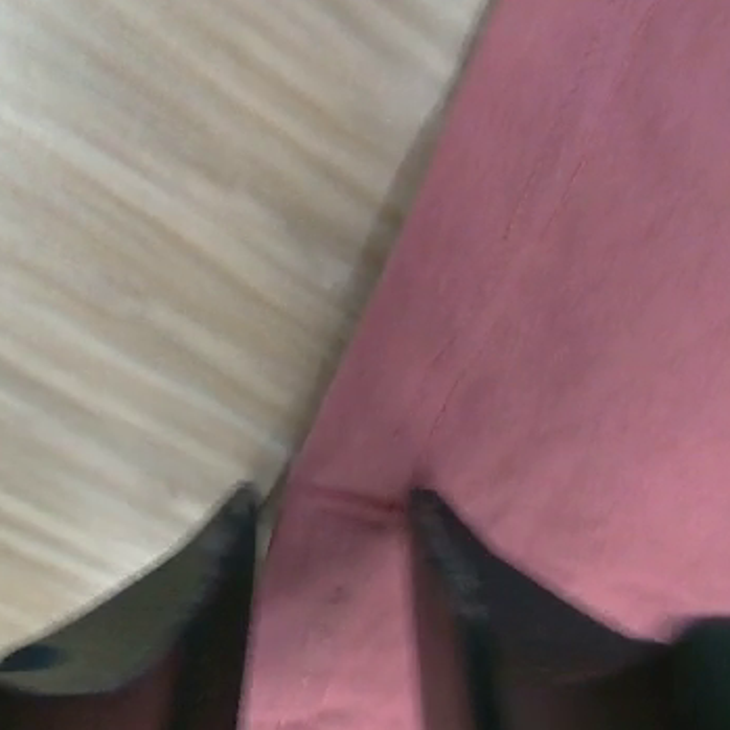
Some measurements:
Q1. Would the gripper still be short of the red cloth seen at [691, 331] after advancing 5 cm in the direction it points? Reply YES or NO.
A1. NO

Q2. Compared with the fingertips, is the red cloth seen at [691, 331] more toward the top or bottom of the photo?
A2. The red cloth seen at [691, 331] is nearer the top of the photo than the fingertips.

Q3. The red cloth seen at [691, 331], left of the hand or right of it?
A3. Should be right.

